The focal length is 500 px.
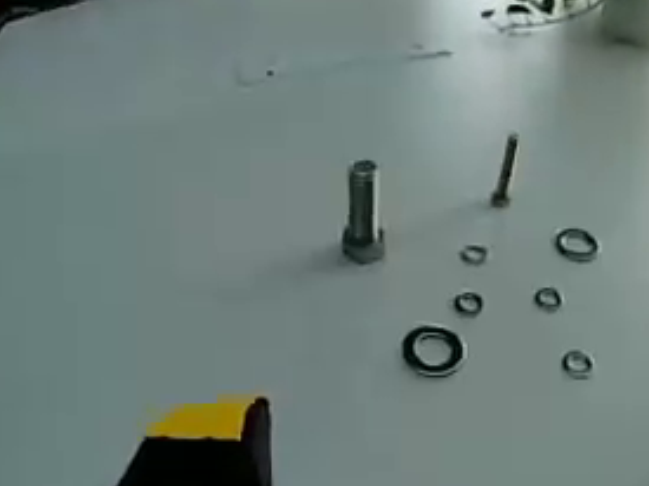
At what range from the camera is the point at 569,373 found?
245 millimetres

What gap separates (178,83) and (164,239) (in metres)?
0.263

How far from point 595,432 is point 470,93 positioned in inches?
15.42

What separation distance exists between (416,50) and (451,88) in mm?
116

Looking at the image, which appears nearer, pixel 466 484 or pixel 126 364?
pixel 466 484

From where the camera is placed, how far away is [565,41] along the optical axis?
2.130 ft

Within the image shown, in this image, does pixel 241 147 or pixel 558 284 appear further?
pixel 241 147

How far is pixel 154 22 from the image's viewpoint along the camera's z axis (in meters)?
0.731

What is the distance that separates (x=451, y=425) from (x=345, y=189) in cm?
20.4

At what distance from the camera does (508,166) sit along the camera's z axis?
0.354m

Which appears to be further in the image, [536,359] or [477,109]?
[477,109]

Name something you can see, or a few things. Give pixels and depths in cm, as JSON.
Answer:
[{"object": "bolts", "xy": [359, 206], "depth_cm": 31.3}]

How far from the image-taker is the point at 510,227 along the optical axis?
339 millimetres

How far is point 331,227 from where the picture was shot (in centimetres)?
35.1

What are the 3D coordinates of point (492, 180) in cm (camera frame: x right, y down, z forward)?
(13.4, -5.0, 38.2)

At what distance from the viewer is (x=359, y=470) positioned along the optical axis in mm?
222

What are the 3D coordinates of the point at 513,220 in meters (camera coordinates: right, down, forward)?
(0.137, -0.016, 0.344)

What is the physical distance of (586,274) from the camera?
0.298 m
